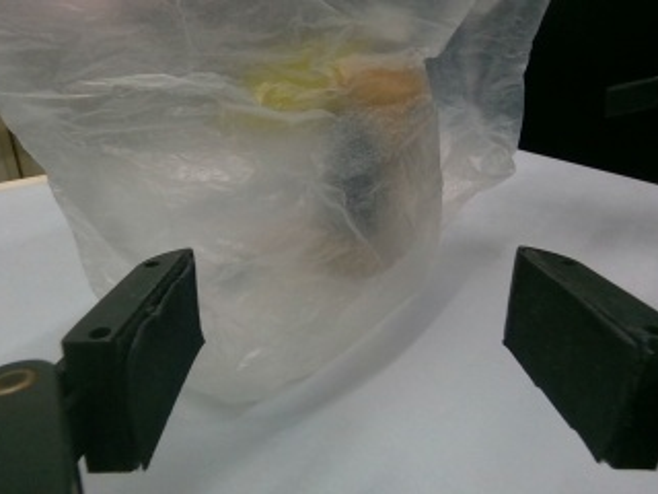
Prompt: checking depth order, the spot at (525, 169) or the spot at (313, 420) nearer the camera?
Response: the spot at (313, 420)

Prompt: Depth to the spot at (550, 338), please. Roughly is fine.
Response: 0.09m

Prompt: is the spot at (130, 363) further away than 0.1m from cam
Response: no

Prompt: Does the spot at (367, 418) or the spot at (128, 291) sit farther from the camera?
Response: the spot at (367, 418)

